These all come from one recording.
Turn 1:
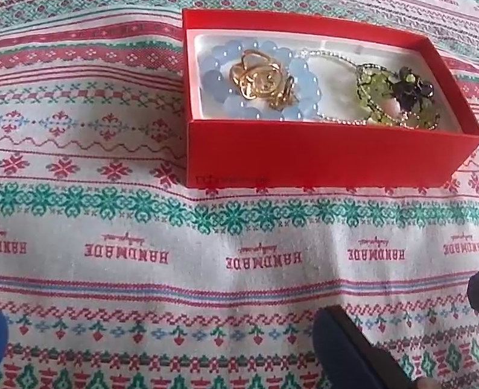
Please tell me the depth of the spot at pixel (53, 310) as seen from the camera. 6.1 in
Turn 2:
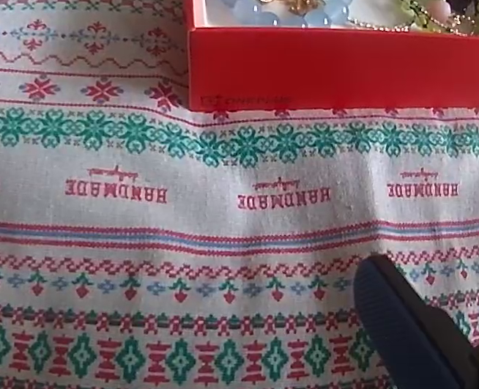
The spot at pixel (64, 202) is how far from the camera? 6.6 in
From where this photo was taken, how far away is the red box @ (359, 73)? 7.3 in
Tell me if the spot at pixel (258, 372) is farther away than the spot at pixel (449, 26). Nope
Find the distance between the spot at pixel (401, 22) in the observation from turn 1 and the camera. 13.0 in
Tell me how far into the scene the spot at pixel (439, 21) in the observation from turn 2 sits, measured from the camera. 7.6 in
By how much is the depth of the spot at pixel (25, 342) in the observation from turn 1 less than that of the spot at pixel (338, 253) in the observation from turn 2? 1.7 in
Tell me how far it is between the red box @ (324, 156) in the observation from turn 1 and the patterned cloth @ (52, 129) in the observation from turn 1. 6.1 in
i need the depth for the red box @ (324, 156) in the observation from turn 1 7.6 in
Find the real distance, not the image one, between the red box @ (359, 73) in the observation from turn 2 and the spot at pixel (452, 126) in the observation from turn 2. 2.7 in
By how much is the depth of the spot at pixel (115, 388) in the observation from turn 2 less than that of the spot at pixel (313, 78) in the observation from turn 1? 2.2 in
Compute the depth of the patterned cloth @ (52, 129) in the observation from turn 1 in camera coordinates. 7.6 in
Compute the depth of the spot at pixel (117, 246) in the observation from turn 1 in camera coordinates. 6.6 in
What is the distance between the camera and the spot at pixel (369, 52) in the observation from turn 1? 9.1 in
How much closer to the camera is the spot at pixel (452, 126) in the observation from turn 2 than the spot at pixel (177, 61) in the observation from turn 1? 1.3 in
